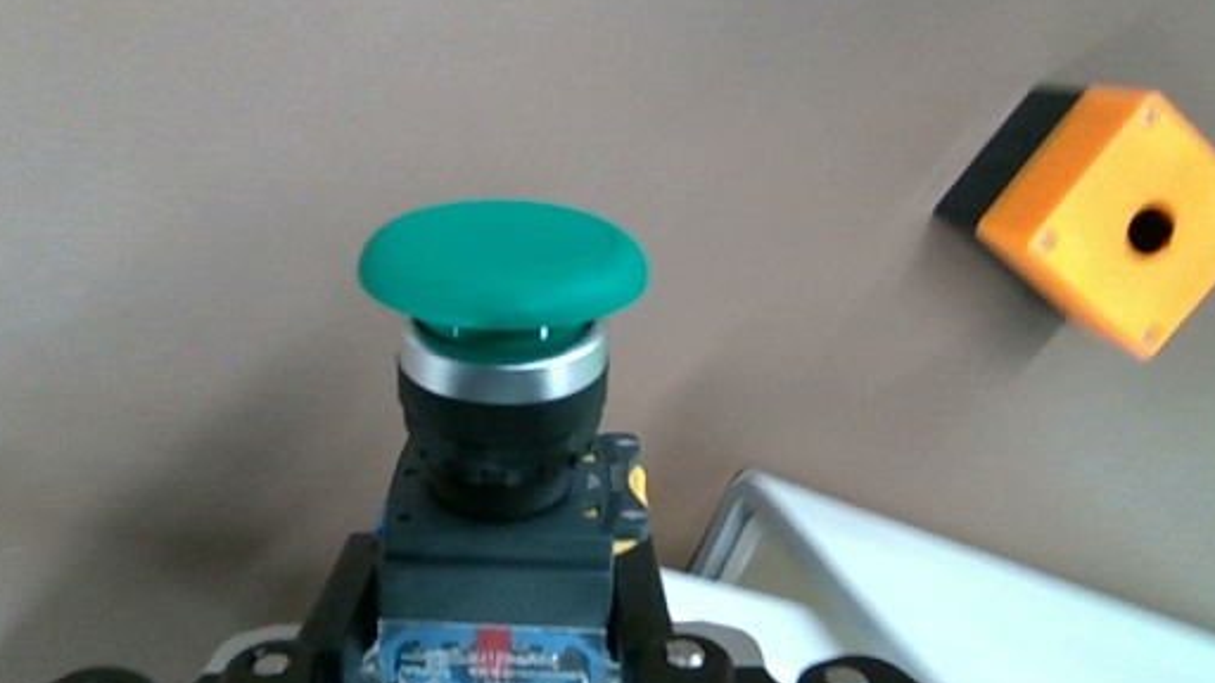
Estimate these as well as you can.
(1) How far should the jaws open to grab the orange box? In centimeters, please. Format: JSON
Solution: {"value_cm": 10.1}
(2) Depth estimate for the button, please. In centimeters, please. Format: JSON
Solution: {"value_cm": 11.9}
